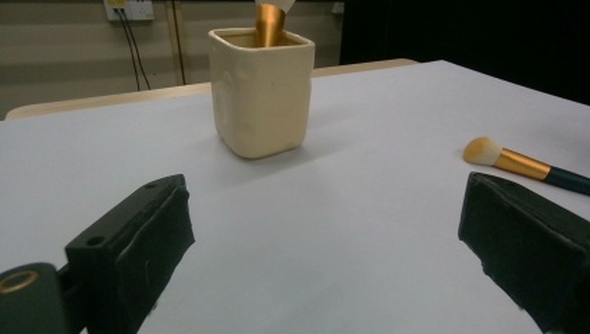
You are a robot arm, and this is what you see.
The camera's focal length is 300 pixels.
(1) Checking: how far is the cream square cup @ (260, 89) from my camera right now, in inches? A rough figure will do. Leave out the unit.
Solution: 10
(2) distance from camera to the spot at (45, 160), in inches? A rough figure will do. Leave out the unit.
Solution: 11
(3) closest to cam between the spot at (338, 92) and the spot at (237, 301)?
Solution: spot at (237, 301)
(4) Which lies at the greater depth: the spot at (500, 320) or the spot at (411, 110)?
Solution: spot at (411, 110)
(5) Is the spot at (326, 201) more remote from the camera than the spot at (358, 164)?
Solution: No
